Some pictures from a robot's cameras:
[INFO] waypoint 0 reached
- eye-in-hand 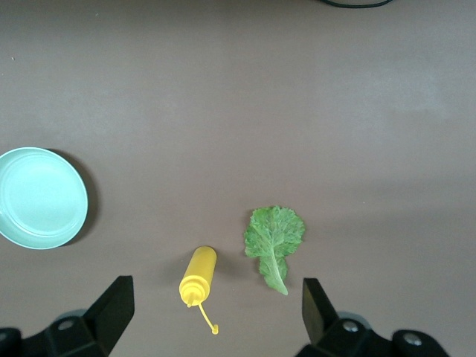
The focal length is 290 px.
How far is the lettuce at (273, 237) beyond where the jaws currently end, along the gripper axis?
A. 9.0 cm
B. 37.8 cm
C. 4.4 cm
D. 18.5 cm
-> B
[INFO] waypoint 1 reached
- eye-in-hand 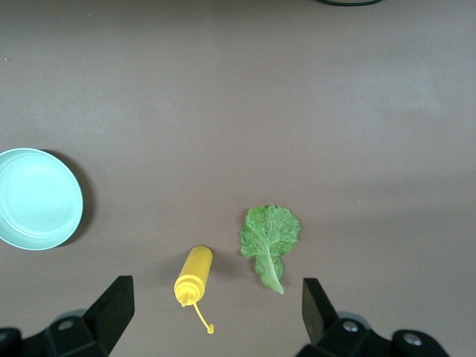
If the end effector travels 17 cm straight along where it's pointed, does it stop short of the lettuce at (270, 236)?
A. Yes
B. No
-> A
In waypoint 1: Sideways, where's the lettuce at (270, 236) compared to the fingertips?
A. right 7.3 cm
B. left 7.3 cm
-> A
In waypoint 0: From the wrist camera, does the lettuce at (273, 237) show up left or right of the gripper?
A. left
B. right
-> B
